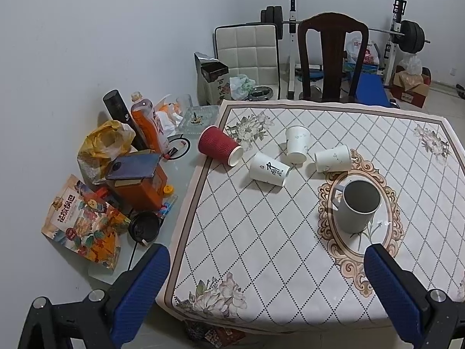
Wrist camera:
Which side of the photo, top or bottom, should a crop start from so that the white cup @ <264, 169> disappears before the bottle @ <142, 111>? bottom
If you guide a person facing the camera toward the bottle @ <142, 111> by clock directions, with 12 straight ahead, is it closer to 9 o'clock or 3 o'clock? 3 o'clock
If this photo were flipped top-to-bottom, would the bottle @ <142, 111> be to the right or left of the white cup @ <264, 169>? left
